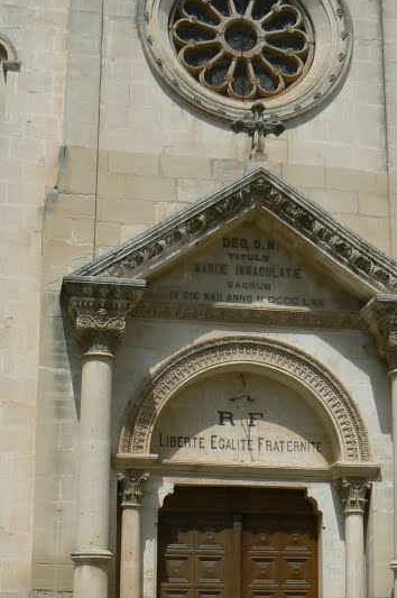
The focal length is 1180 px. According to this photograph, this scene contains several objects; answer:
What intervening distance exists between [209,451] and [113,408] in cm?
163

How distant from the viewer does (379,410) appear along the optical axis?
16.9m

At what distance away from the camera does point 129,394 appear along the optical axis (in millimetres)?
16268

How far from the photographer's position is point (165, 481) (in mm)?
16438

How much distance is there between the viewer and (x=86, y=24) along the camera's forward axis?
58.7 feet

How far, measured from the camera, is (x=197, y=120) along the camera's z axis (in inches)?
711

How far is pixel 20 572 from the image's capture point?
15.9 m

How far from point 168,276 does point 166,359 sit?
123 cm

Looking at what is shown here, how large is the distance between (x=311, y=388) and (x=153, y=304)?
257 cm

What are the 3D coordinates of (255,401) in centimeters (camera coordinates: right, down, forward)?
(83, 149, 1714)

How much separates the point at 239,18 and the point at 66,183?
428 cm

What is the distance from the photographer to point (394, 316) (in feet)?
54.5

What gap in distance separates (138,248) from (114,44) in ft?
12.2

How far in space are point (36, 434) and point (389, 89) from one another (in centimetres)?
780

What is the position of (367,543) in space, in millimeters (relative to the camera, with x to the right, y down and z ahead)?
(2376, 3442, 16507)

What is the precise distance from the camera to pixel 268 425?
1707 centimetres

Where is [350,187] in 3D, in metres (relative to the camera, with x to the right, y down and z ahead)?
(2.32, -1.69, 18.06)

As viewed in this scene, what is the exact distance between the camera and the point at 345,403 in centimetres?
1689
